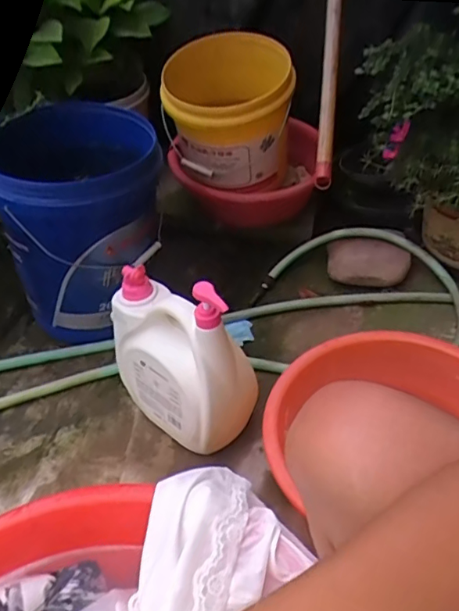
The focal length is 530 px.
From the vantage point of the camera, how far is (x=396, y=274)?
1085 millimetres

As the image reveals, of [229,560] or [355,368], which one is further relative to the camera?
[355,368]

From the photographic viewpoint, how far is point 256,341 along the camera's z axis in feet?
3.507

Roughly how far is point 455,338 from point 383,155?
0.372 meters

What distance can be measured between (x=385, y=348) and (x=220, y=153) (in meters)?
0.540

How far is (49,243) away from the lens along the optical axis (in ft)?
2.910

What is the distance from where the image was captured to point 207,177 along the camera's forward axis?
115.9 centimetres

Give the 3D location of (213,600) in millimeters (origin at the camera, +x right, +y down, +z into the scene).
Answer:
(-16, 293, 522)

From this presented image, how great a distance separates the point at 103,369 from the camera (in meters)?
0.997

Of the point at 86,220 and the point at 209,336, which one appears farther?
the point at 86,220

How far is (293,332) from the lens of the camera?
104.9cm

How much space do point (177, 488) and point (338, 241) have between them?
2.381 ft

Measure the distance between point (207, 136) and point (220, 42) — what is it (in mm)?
195

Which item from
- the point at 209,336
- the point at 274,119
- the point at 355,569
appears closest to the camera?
the point at 355,569

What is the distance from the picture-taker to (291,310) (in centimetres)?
109.2

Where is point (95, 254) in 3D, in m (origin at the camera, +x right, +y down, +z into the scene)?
(-0.233, -0.089, 0.925)

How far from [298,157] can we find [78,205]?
65.0 centimetres

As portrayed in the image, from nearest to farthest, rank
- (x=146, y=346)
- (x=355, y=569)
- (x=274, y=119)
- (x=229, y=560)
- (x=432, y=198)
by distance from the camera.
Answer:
(x=355, y=569) → (x=229, y=560) → (x=146, y=346) → (x=432, y=198) → (x=274, y=119)

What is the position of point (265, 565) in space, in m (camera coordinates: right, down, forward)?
(0.037, 0.265, 0.539)

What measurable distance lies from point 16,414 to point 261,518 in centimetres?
57.0

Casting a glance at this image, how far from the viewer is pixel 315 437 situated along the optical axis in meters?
0.329

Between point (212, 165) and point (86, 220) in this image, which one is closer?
point (86, 220)

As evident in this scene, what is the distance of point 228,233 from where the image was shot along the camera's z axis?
1.243 metres
